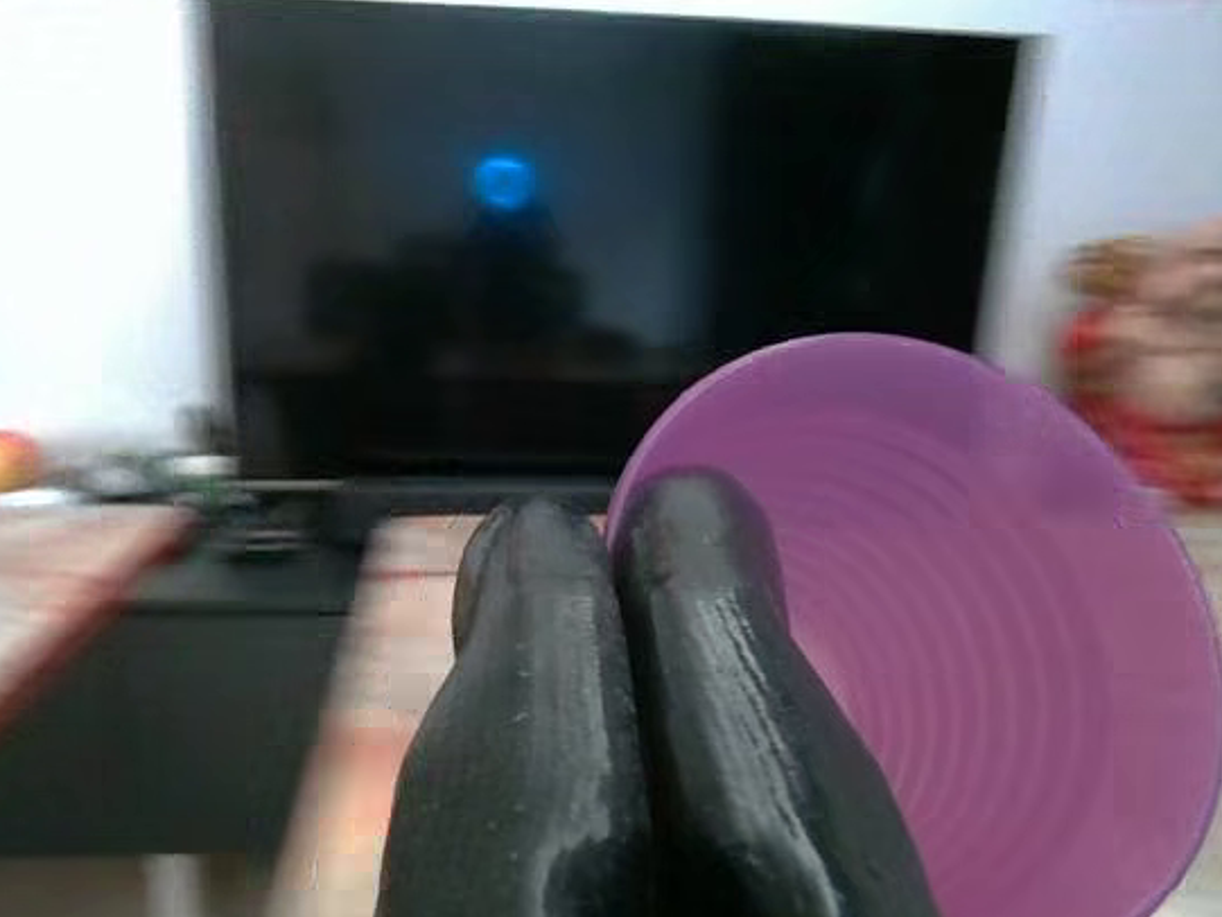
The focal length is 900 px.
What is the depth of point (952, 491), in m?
0.13
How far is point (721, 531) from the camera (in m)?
0.09
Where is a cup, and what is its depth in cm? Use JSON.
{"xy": [963, 674], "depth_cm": 13.7}
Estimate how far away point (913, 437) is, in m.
0.13
